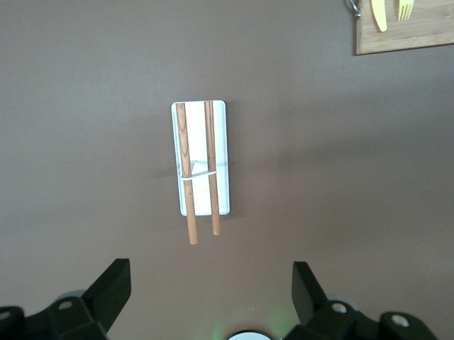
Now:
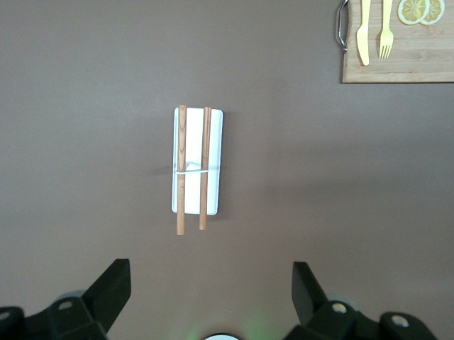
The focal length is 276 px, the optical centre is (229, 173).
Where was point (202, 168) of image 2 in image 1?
[209, 170]
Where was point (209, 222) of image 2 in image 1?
[223, 222]
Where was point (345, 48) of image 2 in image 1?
[358, 13]
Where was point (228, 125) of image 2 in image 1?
[232, 116]
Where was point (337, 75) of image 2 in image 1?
[350, 46]
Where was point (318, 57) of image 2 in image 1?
[327, 27]
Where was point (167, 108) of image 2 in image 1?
[163, 104]
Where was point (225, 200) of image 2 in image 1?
[236, 197]
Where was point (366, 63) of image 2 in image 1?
[383, 29]
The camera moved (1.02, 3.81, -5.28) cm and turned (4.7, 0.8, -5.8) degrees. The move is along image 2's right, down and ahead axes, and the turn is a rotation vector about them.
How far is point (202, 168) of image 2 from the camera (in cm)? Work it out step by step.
Match in image 1: (209, 170)
Lens distortion: small
Corrected for the turn = (209, 170) rotated by (-4.7, -0.8, 5.8) degrees = (204, 190)
Shift in y = 190 − 168 = 22 px
Pixels from centre = 190 − 173 = 17 px
Depth = (focal length × move down − pixels from centre × move ahead) / shift = (276 × 3.81 − 17 × (-5.28)) / 22 = (1051.56 − (-89.76)) / 22 = 1141.32 / 22 = 51.9 cm
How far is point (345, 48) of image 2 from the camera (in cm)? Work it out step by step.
Match in image 1: (358, 13)
Lens distortion: small
Corrected for the turn = (358, 13) rotated by (-4.7, -0.8, 5.8) degrees = (362, 56)
Shift in x = 362 − 345 = 17 px
Pixels from centre = 362 − 229 = 133 px
Depth = (focal length × move right − pixels from centre × move ahead) / shift = (276 × 1.02 − 133 × (-5.28)) / 17 = (281.52 − (-702.24)) / 17 = 983.76 / 17 = 57.9 cm
